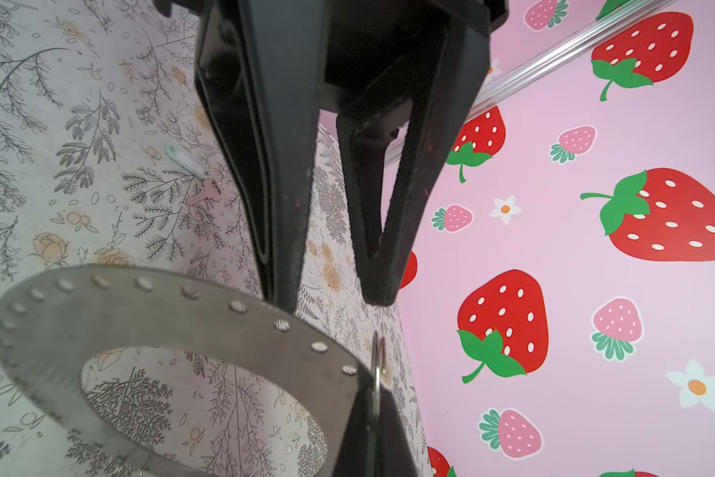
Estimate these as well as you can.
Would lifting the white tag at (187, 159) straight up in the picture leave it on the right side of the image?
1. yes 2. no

2.

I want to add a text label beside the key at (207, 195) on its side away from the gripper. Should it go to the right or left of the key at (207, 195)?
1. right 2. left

2.

